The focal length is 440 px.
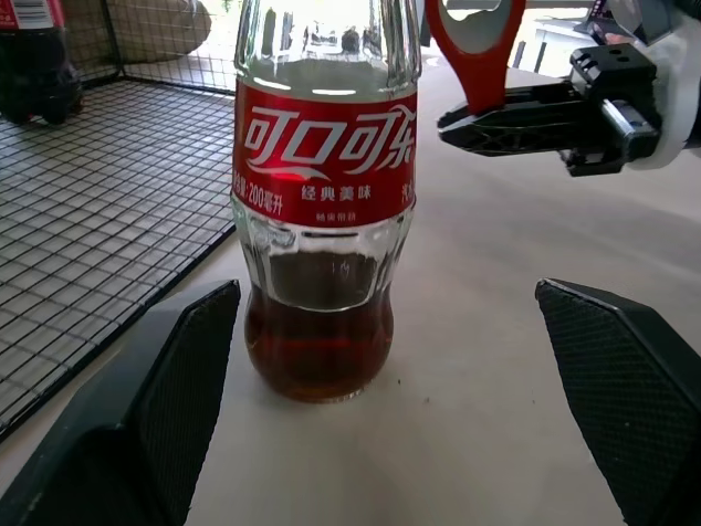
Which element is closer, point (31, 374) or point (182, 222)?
point (31, 374)

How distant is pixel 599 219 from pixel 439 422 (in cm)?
19.6

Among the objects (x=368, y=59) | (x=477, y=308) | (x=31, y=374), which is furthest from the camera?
(x=477, y=308)

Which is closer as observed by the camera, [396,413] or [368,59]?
[368,59]

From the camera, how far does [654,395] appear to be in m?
0.064

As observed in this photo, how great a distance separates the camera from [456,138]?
236 mm

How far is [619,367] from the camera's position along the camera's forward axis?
7.2 centimetres

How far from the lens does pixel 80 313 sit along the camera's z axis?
0.563 feet

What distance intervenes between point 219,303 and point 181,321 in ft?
0.050

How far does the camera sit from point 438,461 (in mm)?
140

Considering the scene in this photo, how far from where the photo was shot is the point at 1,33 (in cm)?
27.6

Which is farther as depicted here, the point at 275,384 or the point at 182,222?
the point at 182,222

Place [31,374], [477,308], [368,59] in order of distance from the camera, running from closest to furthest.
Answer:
[368,59]
[31,374]
[477,308]

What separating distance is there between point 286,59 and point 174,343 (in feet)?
0.243

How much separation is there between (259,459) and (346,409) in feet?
0.113

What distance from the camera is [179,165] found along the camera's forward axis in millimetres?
283

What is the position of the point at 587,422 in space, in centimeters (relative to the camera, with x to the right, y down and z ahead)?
(4.5, 3.0, 8.2)

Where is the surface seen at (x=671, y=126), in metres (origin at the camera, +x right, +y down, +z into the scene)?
(0.143, -0.061, 0.191)

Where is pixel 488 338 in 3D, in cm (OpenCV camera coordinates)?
(5.9, 3.2, 18.6)

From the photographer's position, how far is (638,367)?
0.222 feet

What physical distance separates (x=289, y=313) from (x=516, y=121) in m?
0.158

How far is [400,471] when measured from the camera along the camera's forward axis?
5.36 inches

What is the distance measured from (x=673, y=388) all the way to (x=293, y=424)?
11.4 cm
